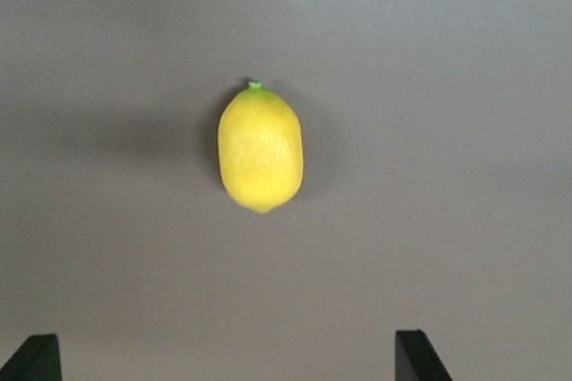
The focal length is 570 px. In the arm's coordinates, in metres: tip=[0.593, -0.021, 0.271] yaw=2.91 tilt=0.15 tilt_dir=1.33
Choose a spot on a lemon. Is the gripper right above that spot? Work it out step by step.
Lemon: at (258, 130)
Going straight down, the gripper lands at: (246, 132)
Error right in the picture ≈ 0.008 m
Error up in the picture ≈ 0.001 m
Picture right, in the arm's axes = (cos(yaw), sin(yaw)) = (cos(2.91), sin(2.91)) = (-0.973, 0.230)
Picture up, in the arm's axes = (-sin(yaw), cos(yaw)) = (-0.230, -0.973)
Move = error right * picture right + error up * picture up = 0.008 * (-0.973, 0.230) + 0.001 * (-0.230, -0.973) = (-0.008, 0.001) m
Target = tip + move = (0.593, -0.021) + (-0.008, 0.001) = (0.585, -0.020) m
Distance to move = sqrt((-0.008)^2 + 0.001^2) = 0.008 m
Lined up (within 0.02 m)? 0.008 < 0.02, so yes
